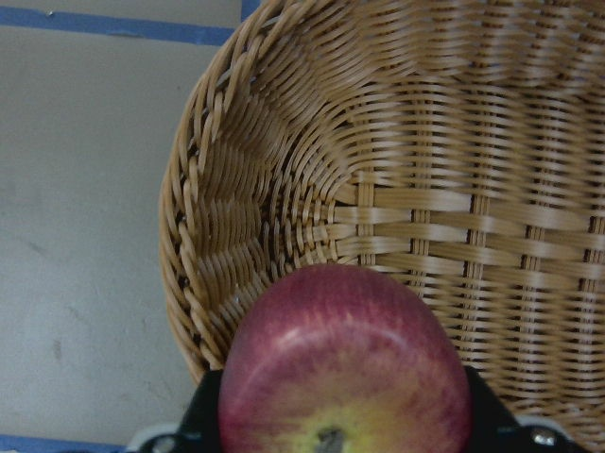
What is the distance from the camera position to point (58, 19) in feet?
0.766

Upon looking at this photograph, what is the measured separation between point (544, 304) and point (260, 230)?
0.153 metres

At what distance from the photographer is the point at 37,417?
0.247 meters

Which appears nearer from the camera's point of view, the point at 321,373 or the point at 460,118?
the point at 321,373

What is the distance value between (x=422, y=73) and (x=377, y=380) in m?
0.165

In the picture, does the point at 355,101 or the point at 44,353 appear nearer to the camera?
the point at 355,101

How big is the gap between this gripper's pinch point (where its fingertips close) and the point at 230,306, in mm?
62

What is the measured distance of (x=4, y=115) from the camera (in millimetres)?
236

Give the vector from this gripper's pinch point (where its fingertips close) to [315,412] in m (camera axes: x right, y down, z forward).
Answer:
(-0.009, -0.008, -0.043)

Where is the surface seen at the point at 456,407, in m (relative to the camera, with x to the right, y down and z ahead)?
(0.040, 0.047, 0.115)

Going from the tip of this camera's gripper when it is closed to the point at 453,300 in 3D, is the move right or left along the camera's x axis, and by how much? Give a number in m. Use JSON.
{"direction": "right", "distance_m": 0.066}

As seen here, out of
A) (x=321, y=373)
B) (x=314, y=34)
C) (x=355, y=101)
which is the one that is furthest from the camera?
(x=355, y=101)

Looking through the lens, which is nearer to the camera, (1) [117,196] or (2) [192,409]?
(2) [192,409]

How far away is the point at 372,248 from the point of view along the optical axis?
22.6 cm

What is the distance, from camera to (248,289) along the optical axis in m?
0.211

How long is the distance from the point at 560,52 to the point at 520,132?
4.0cm

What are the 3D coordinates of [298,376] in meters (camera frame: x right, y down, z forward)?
(-0.001, 0.039, 0.116)

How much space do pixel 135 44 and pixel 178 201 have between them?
0.378ft

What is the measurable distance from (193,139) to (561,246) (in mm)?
192

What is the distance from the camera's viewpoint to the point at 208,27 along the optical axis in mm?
236

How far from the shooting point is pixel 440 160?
0.226m

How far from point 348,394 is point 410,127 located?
0.150 metres

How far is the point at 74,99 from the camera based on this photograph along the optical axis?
23.7 cm

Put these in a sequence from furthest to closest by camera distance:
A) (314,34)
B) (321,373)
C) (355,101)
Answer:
(355,101)
(314,34)
(321,373)

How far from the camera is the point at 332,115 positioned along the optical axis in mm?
223

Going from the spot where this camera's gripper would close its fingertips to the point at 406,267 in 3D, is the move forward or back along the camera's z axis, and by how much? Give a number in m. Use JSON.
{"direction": "forward", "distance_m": 0.067}

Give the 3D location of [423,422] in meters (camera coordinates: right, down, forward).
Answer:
(0.031, 0.050, 0.111)
